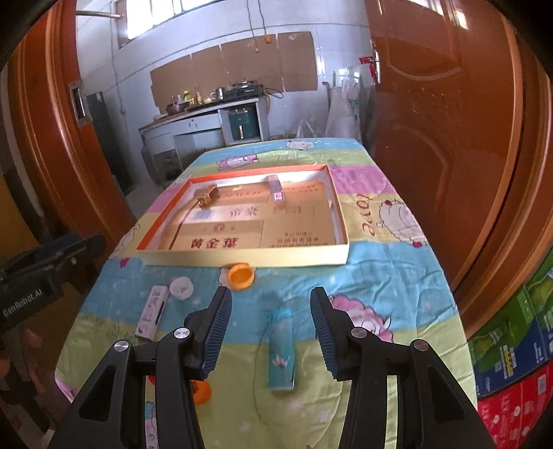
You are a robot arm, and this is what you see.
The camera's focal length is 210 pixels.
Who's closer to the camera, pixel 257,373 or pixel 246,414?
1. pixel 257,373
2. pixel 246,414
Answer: 2
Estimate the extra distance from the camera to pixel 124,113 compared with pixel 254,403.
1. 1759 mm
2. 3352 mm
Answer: 1
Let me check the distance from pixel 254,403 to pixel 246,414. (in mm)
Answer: 14 mm.
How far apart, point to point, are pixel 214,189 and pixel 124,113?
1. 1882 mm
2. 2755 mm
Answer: 2
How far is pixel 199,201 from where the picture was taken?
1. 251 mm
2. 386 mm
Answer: 2
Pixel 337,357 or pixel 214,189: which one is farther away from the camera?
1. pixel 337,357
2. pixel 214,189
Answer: 2
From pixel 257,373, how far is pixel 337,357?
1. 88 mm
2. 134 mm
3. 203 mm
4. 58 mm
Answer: 2
